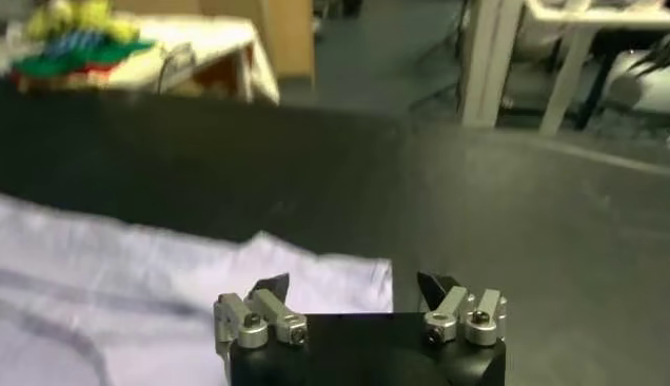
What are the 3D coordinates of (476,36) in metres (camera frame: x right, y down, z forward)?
(0.446, -0.492, 1.086)

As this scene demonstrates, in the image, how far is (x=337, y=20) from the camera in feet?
14.830

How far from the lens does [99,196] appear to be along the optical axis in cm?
46.4

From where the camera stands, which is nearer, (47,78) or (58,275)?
(58,275)

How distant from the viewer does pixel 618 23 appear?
988mm

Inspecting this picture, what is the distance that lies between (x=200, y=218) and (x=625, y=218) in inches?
19.04

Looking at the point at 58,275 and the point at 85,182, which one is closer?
the point at 58,275

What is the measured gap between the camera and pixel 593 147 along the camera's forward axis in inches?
19.11

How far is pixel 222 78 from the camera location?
52.40 inches

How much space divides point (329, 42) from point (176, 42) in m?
3.008

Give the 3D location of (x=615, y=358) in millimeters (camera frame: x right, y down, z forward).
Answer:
(217, 127, 261)

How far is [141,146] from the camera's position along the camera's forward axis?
0.562 metres

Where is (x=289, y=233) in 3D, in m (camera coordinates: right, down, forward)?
(-0.051, 0.046, 0.389)

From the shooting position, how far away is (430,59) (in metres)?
3.201

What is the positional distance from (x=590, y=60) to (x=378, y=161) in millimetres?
3410

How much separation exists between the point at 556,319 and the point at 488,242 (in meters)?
0.095

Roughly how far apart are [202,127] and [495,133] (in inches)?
18.95

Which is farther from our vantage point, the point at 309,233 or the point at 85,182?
the point at 85,182

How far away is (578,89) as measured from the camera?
8.252 feet

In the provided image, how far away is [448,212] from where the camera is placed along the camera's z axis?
401 mm

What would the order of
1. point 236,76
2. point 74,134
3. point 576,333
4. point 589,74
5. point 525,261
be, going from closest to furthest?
point 576,333 → point 525,261 → point 74,134 → point 236,76 → point 589,74

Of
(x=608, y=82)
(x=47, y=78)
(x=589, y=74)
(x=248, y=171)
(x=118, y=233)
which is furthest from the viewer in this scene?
(x=589, y=74)

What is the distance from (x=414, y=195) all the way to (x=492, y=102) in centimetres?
93.4
